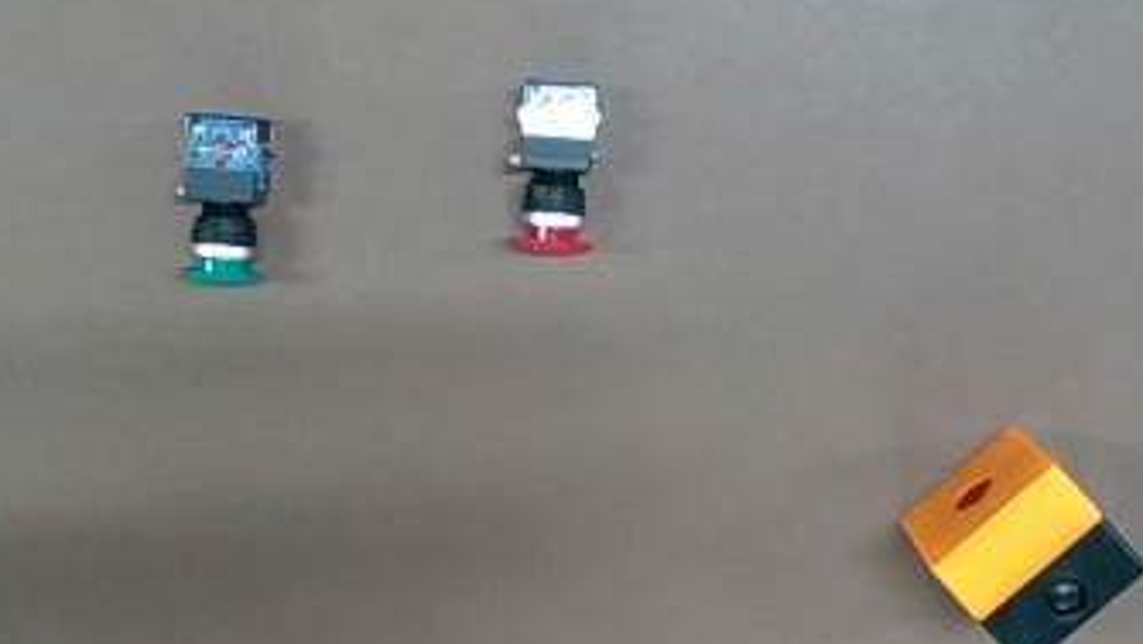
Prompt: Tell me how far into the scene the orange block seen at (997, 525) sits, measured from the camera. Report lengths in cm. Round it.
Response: ~57 cm

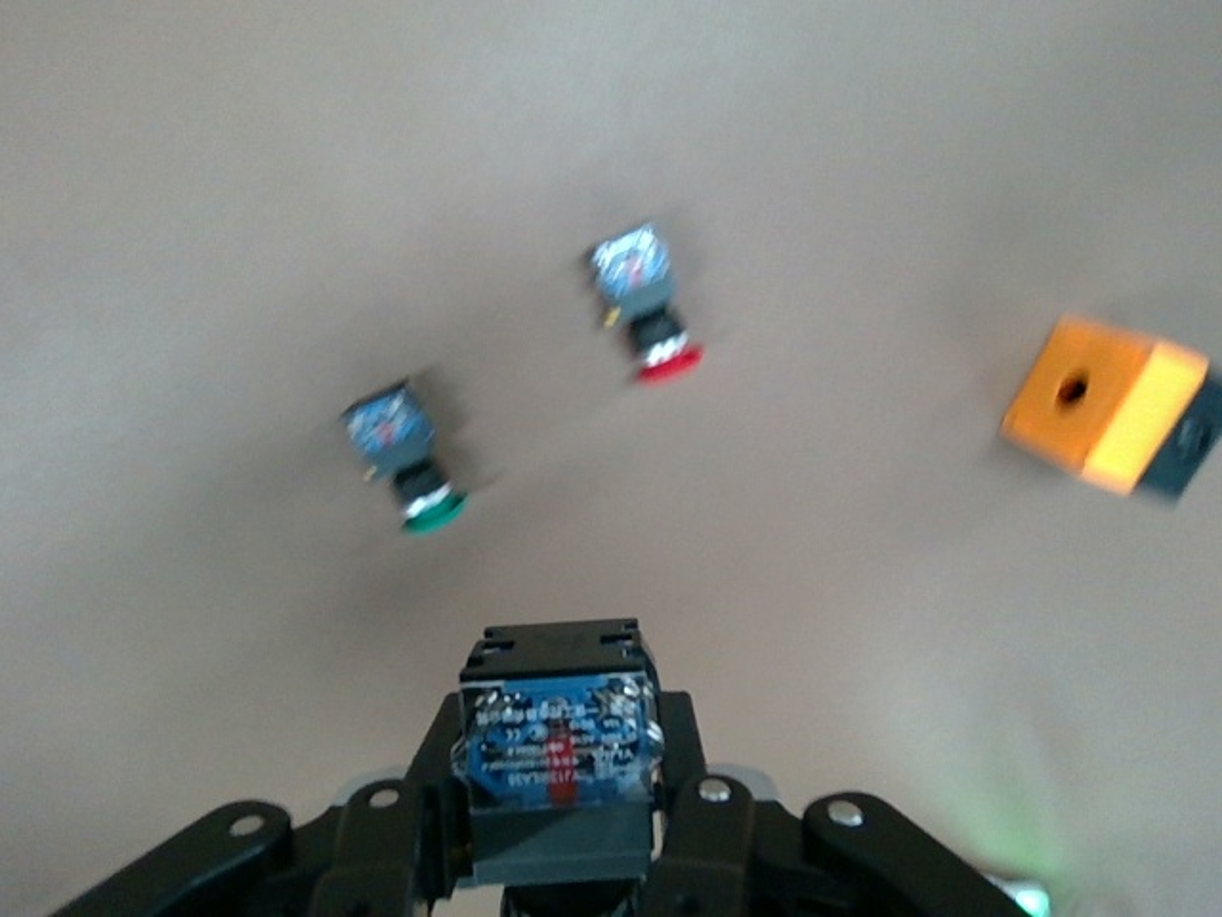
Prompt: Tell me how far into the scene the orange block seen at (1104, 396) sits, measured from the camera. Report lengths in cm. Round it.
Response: ~39 cm

